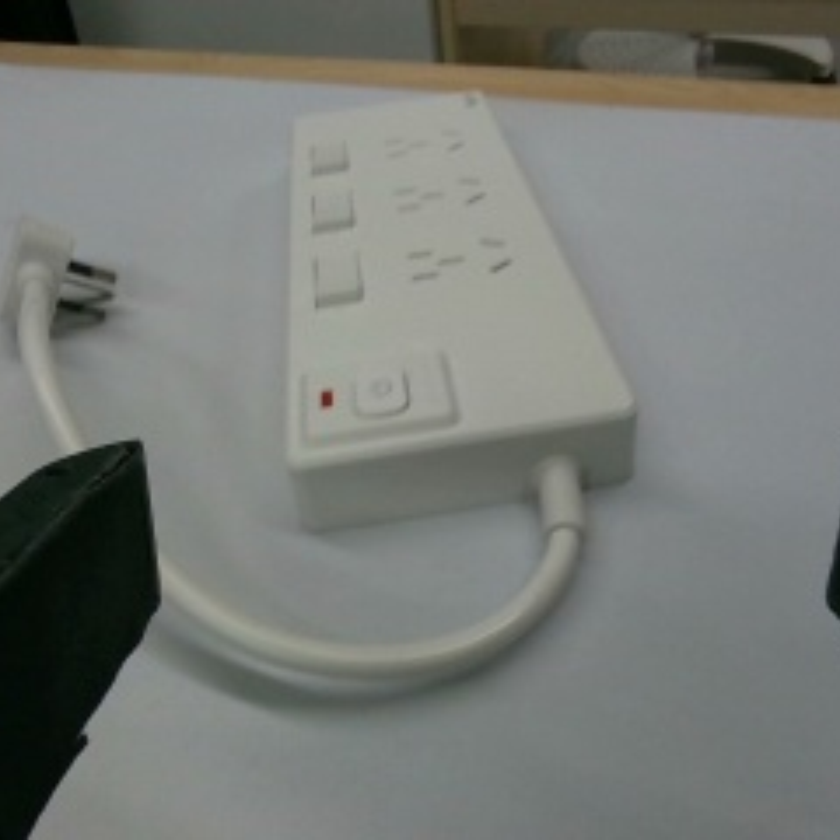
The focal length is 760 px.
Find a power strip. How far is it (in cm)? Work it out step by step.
Pixel: (439, 295)
Edges: (287, 328), (574, 280)
Span in pixels = √((574 - 287)² + (328 - 280)²) = 291 px
True span ≈ 8.4 cm
Depth = focal length × true span / span in pixels = 760 × 8.4 / 291 = 21.9 cm
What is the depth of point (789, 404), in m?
0.209
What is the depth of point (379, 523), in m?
0.192
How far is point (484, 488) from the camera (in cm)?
18.9
